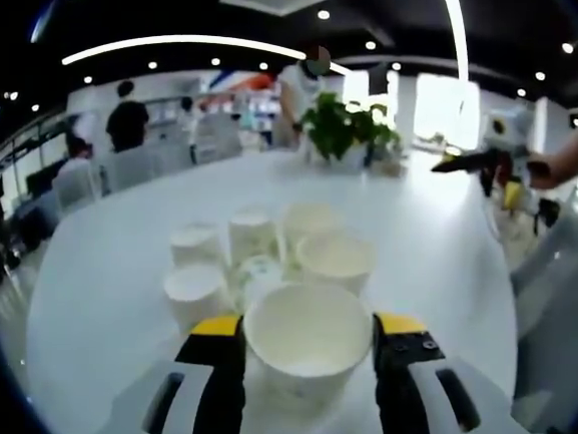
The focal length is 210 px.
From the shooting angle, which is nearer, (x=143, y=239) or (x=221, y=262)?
(x=221, y=262)

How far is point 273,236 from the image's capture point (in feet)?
0.826

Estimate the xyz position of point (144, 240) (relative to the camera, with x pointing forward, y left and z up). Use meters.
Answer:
(0.374, 0.306, -0.045)

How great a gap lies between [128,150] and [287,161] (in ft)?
2.594

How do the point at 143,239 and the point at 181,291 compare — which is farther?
the point at 143,239

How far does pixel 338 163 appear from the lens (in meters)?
0.804

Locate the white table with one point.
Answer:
[101, 310]

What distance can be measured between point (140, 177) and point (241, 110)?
4439mm

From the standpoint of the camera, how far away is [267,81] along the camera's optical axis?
5.042m

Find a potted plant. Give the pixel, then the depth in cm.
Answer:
(347,127), 68.6 cm

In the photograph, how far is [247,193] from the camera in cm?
59.1

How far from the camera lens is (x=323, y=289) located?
0.437 feet

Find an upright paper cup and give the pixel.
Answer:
(308, 342)

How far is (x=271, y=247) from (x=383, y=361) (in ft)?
0.640

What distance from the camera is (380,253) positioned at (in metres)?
0.325

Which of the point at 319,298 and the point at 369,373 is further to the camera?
the point at 369,373

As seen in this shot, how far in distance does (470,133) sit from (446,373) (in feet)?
17.381

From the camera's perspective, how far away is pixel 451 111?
3.301 meters

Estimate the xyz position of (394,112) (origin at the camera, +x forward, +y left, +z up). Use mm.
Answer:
(4338, -2535, 2601)

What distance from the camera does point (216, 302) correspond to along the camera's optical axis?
0.493ft
